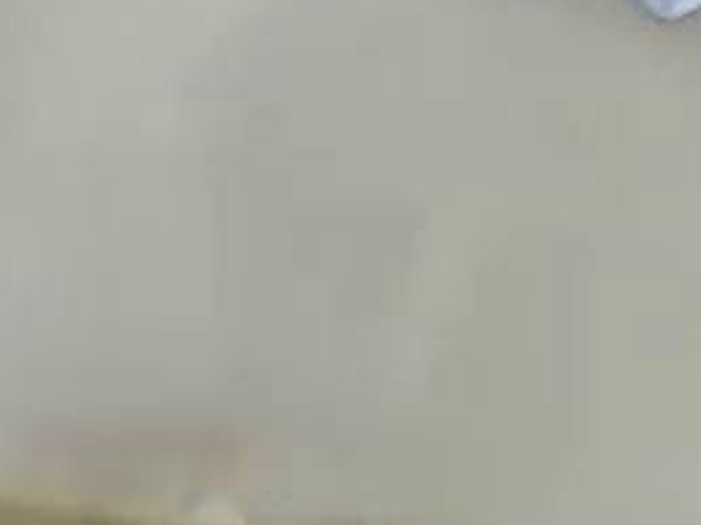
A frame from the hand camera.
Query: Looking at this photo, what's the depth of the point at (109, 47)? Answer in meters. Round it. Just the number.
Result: 0.43
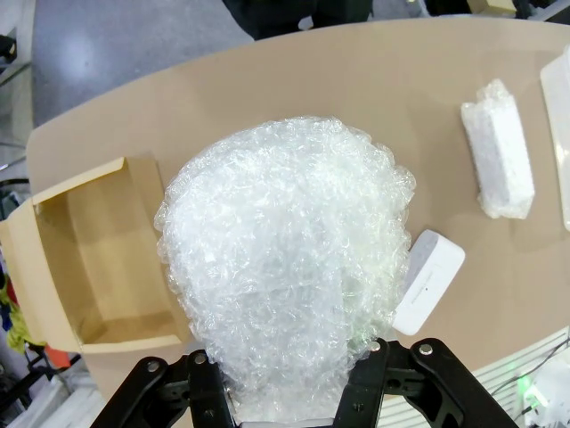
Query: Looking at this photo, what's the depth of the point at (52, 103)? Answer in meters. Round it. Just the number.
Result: 1.30
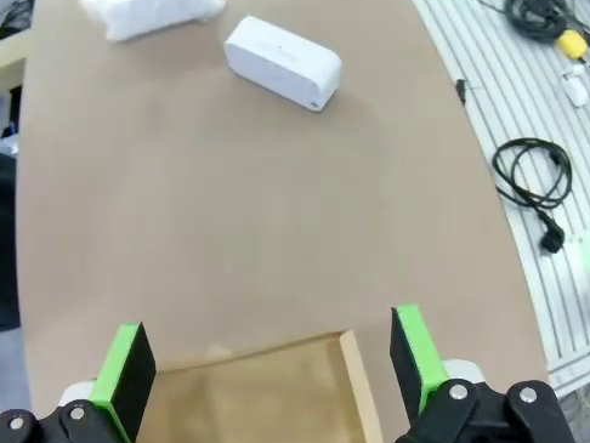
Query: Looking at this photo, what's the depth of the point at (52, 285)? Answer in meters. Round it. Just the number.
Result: 0.47
